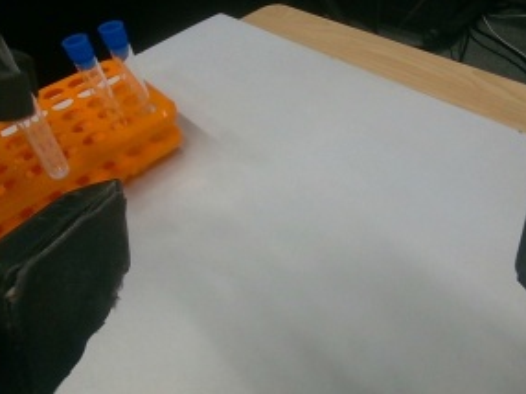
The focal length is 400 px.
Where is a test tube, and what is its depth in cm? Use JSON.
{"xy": [76, 46], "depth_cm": 25.4}
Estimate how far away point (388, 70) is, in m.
0.437
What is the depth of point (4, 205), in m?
0.261
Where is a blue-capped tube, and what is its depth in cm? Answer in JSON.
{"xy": [111, 30], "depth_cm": 26.5}
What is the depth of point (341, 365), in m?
0.213
